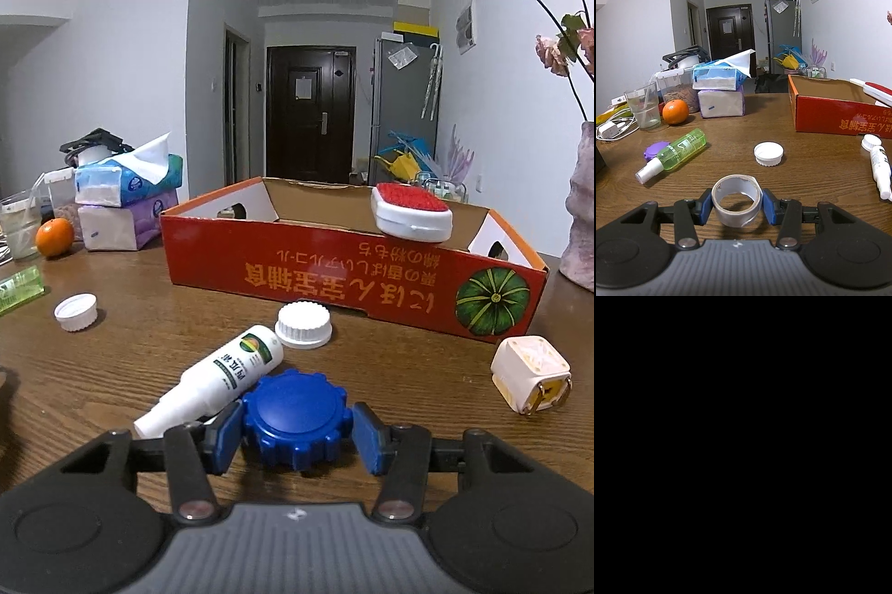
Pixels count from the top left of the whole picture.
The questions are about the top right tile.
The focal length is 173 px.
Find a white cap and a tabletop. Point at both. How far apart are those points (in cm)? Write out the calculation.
White cap: at (769, 154), depth ≈ 23.6 cm
Tabletop: at (809, 162), depth ≈ 23.6 cm
Difference in the image plane ≈ 6.1 cm
Depth difference = 23.6 − 23.6 = 0.0 cm
Distance = √(difference in the image plane² + depth difference²) = √(6.1² + 0.0²) = 6.1 cm
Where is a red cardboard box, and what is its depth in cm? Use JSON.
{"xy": [852, 120], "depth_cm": 26.7}
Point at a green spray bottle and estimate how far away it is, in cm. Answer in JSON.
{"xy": [675, 154], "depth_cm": 24.1}
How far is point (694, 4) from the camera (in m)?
2.655
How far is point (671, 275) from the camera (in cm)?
4.0
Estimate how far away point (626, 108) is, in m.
0.452
